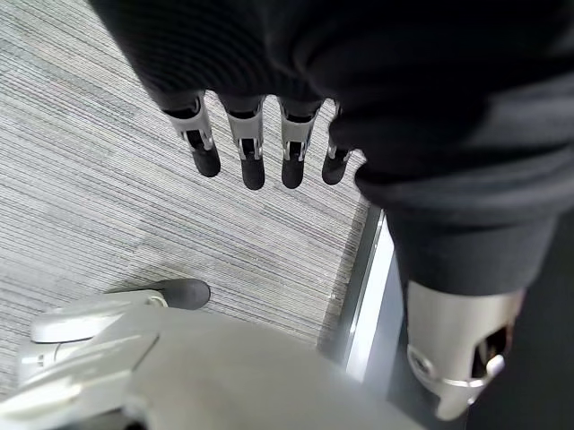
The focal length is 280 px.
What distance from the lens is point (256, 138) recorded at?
148 millimetres

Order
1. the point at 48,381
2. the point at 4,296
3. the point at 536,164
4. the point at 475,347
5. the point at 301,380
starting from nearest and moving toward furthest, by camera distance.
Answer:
the point at 536,164 < the point at 475,347 < the point at 301,380 < the point at 48,381 < the point at 4,296

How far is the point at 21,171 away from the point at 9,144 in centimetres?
4.6

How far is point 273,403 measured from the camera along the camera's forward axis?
0.08 meters

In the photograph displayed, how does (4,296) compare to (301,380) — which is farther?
(4,296)

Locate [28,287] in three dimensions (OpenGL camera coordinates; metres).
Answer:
(-0.399, -0.085, -0.421)

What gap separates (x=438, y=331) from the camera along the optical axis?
0.07m

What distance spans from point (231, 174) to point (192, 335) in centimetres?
44.0

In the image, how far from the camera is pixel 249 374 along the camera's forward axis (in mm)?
96

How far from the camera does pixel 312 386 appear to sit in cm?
9.0

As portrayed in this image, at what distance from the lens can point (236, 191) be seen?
1.754ft

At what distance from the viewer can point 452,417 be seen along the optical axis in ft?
0.26

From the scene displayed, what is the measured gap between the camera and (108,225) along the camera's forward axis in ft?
1.52

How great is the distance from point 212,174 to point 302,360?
0.12m

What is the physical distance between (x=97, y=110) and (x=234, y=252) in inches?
13.00

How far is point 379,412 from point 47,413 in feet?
0.39

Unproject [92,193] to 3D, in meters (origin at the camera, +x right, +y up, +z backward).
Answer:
(-0.327, 0.062, -0.459)

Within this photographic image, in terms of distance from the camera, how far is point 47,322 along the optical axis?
0.19 meters

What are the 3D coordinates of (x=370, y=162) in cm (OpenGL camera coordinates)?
(1.7, 1.5, -6.1)

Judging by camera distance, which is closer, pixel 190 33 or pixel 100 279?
pixel 190 33

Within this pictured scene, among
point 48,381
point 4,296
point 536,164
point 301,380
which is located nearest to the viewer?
point 536,164

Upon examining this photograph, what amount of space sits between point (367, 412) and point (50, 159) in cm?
57.0

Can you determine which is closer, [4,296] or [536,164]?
[536,164]
